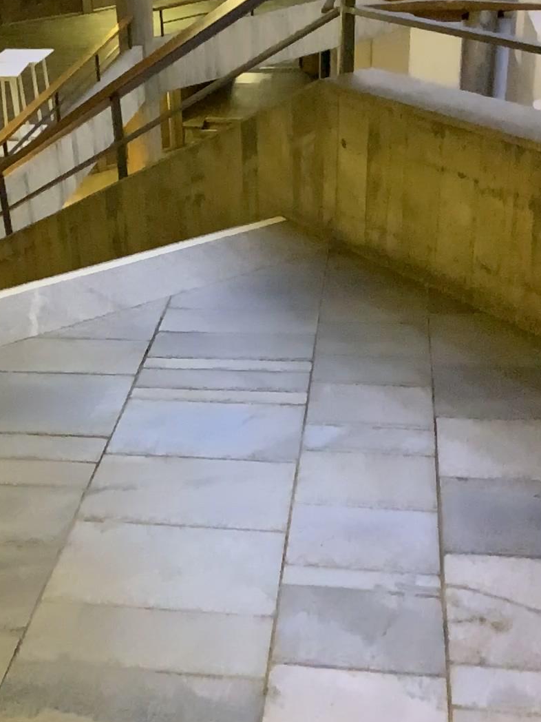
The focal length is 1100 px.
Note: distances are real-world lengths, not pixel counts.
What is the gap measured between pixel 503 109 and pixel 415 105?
0.97ft

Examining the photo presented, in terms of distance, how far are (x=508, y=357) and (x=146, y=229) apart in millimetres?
2213

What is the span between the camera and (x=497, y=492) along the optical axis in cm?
236

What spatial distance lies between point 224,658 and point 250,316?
1368 mm

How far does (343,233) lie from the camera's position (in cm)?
357

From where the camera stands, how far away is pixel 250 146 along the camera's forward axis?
13.0 ft

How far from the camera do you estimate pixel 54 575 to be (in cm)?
215

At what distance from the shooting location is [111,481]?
7.96 feet

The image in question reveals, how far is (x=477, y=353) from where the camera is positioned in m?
2.91

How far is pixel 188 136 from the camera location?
14.2ft

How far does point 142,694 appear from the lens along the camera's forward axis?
187cm

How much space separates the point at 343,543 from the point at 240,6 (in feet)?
8.10

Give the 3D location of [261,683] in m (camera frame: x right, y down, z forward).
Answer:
(-0.02, 0.55, 1.89)

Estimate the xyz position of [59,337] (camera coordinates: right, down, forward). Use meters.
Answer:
(-0.60, -0.07, 3.07)

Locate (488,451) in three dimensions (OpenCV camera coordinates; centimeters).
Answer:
(48, 20, 250)

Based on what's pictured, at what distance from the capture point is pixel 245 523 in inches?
90.2
